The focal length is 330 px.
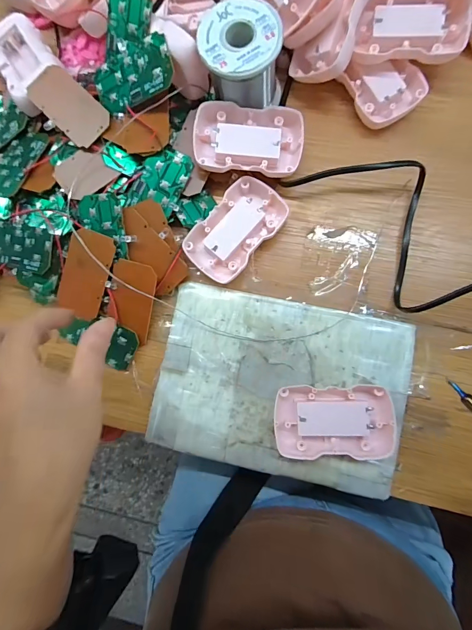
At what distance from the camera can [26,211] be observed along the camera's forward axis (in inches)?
11.23

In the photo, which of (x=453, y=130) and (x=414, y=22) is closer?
(x=414, y=22)

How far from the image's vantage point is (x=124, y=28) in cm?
26.3

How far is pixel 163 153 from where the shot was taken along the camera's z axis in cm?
27.6

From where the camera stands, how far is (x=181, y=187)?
28.2cm

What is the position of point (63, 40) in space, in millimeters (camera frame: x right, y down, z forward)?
(-169, -269, 325)

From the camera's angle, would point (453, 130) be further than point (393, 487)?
Yes

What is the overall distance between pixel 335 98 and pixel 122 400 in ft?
1.076

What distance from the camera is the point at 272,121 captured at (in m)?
0.279

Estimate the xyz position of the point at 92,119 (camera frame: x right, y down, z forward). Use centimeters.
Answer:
(-11.9, -16.2, 27.5)

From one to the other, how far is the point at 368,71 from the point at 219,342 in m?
0.261

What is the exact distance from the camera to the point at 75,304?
28.7 centimetres

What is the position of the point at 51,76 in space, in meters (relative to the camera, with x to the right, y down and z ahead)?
(-0.155, -0.201, 0.280)

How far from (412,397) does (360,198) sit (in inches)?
6.78

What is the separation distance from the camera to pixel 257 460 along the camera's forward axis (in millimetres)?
272

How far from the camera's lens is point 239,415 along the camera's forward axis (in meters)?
0.278

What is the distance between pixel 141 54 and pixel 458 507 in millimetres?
434

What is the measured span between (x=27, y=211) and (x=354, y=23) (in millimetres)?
301

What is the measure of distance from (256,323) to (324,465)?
0.415ft

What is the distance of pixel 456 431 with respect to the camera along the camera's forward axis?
10.42 inches
